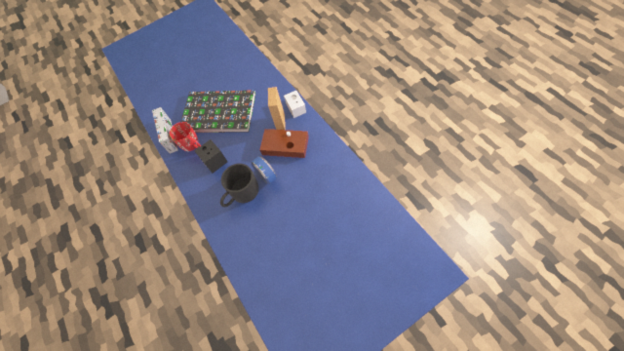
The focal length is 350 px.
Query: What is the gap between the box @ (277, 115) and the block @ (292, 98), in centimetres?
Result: 2
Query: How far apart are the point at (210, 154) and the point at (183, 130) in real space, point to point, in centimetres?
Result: 17
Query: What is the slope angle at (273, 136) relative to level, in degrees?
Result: 0
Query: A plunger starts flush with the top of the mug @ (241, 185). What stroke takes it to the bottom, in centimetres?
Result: 8
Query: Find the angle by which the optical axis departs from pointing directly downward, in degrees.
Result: 28
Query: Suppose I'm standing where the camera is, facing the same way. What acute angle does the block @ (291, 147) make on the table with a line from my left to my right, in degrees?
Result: 8
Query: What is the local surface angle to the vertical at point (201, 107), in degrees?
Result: 90
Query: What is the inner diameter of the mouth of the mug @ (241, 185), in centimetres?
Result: 8
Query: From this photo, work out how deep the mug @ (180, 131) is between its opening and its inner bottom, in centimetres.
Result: 7
